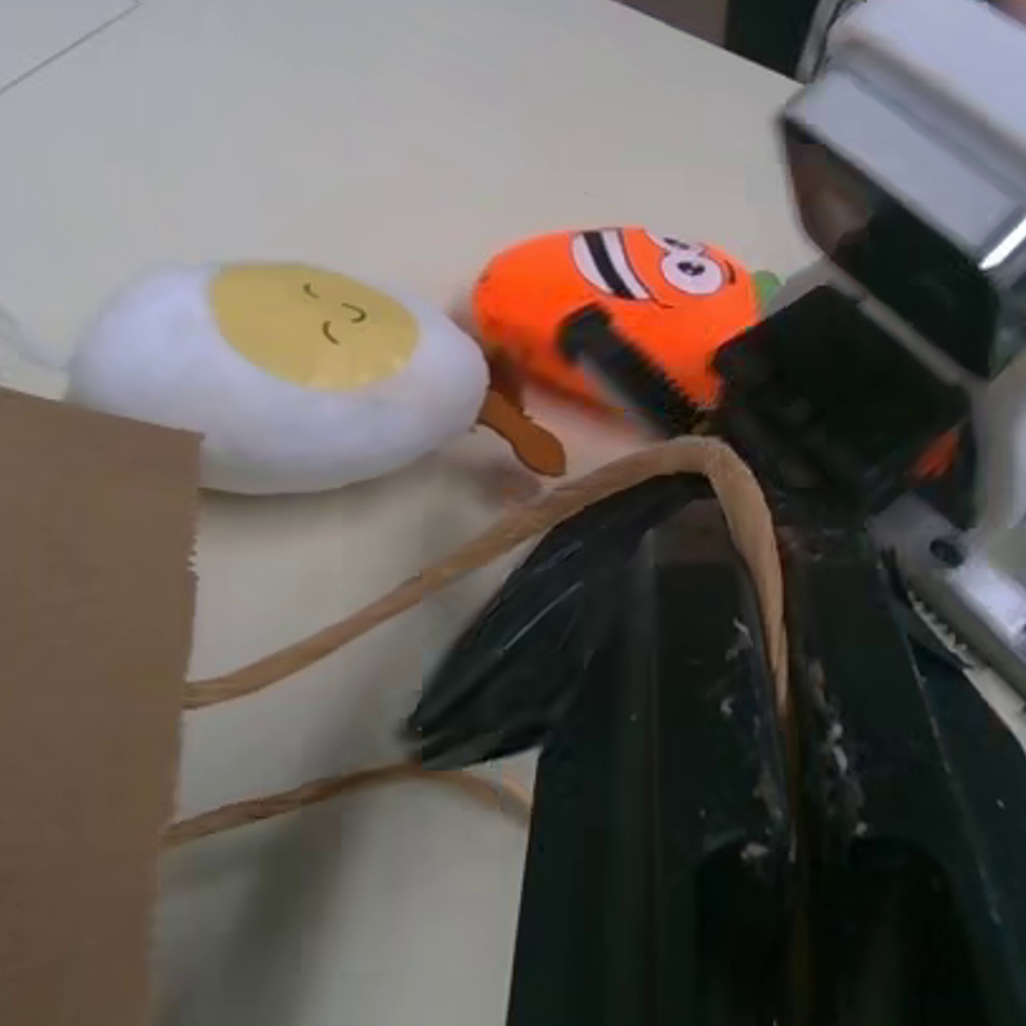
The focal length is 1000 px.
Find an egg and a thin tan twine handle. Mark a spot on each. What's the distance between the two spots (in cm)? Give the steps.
Egg: at (314, 377), depth ≈ 24.6 cm
Thin tan twine handle: at (706, 458), depth ≈ 9.4 cm
Gap in the image plane ≈ 9.2 cm
Depth gap = 24.6 - 9.4 = 15.2 cm
Total distance = √(gap in the image plane² + depth gap²) = √(9.2² + 15.2²) = 17.8 cm
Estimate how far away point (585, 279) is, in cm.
33.8
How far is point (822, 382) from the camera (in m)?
0.19
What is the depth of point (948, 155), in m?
0.13
